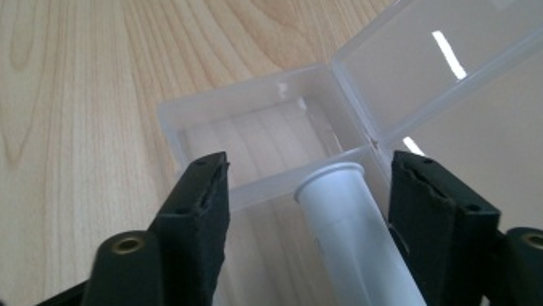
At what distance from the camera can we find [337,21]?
18.6cm

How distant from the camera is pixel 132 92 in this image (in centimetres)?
15.6

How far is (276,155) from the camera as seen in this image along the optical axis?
0.481 feet

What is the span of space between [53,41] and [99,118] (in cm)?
5.1

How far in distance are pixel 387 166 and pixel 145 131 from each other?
99mm

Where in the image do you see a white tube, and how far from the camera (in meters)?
(348, 232), 0.088 meters

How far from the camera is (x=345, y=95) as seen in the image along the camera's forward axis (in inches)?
5.57

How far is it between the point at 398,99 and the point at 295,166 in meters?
0.048

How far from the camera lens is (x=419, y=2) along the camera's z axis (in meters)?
0.123

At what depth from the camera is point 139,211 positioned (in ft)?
0.434

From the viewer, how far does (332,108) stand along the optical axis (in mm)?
155

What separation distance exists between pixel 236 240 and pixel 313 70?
0.285ft

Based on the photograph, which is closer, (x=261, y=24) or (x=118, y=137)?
(x=118, y=137)

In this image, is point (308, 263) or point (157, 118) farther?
point (157, 118)

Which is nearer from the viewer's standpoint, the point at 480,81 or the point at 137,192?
the point at 480,81

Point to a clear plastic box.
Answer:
(245, 111)

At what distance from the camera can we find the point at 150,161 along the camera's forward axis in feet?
0.465

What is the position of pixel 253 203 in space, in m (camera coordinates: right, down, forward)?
(-0.007, 0.020, 0.137)

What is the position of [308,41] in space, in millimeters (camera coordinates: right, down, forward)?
(19, -57, 178)
